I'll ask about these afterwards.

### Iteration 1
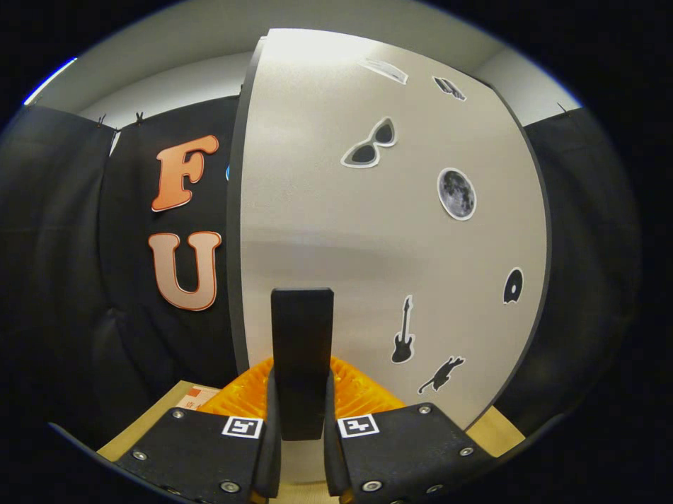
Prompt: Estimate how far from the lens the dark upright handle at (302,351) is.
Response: around 11.2 centimetres


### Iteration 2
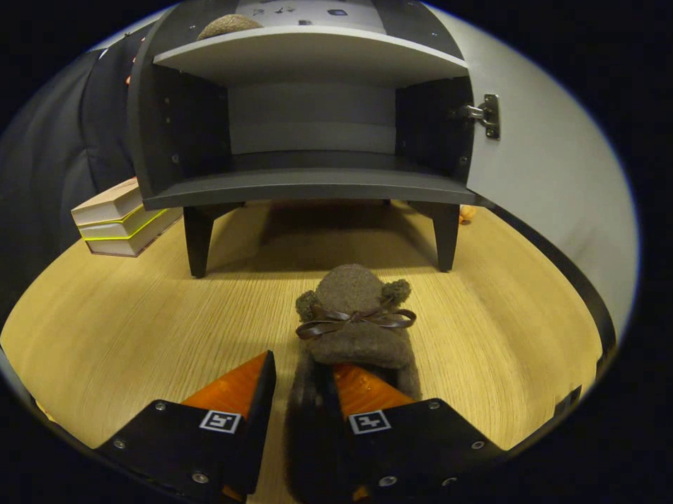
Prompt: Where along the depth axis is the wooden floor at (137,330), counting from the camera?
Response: around 15.0 centimetres

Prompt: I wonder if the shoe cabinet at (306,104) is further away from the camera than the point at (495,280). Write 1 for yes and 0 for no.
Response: 1

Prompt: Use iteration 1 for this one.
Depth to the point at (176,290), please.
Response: around 63.2 centimetres

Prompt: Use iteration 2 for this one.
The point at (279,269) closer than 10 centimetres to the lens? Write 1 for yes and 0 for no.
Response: 0

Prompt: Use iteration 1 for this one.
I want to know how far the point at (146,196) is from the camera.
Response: around 61.7 centimetres

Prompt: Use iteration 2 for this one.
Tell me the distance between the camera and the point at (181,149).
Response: around 18.9 centimetres

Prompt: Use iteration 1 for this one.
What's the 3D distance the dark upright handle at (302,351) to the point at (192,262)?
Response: around 67.5 centimetres

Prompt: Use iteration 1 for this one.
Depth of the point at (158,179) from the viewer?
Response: around 61.7 centimetres

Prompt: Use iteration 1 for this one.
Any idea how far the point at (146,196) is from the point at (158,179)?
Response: around 8.3 centimetres

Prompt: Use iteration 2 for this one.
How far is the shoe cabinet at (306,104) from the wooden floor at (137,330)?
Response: around 45.7 centimetres

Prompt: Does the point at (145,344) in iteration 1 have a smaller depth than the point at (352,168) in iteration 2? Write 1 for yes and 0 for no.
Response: 0

